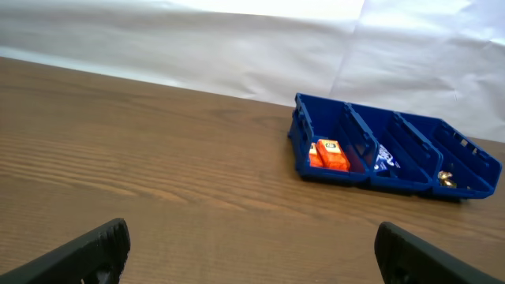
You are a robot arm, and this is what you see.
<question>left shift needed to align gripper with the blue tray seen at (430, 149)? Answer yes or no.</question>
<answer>no</answer>
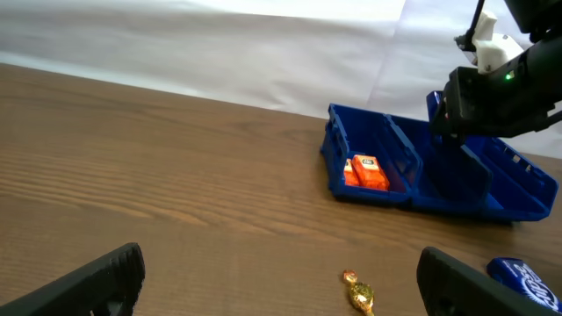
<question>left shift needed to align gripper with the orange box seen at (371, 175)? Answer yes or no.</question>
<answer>no</answer>
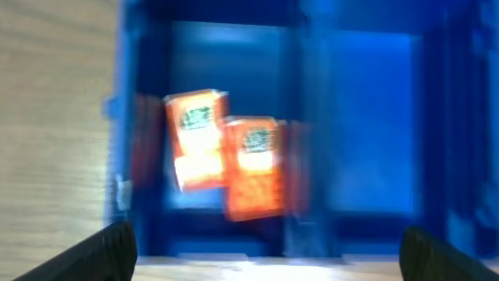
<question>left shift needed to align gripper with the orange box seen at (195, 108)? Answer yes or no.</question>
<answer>yes</answer>
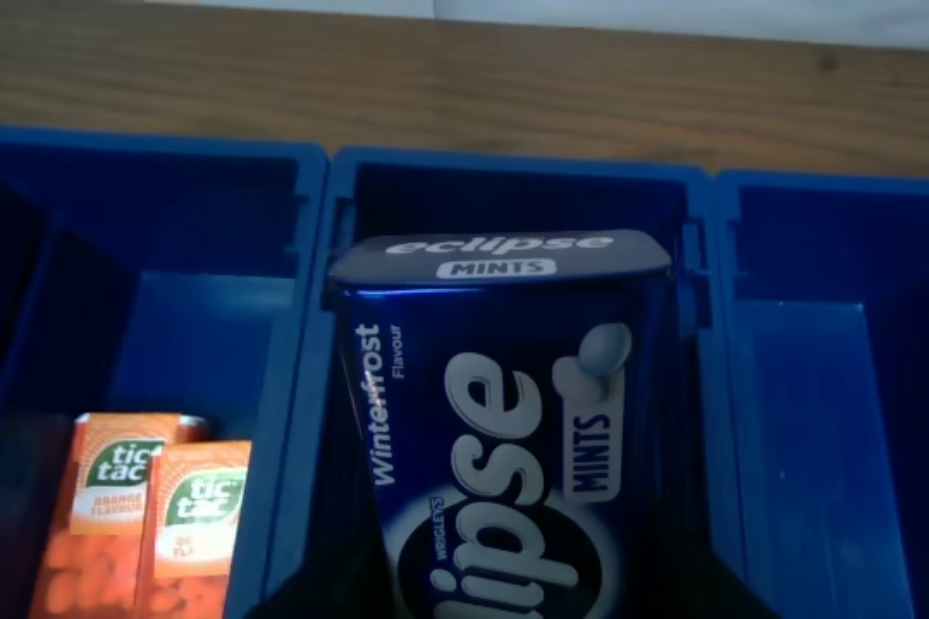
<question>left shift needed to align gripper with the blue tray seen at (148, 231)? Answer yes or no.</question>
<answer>yes</answer>
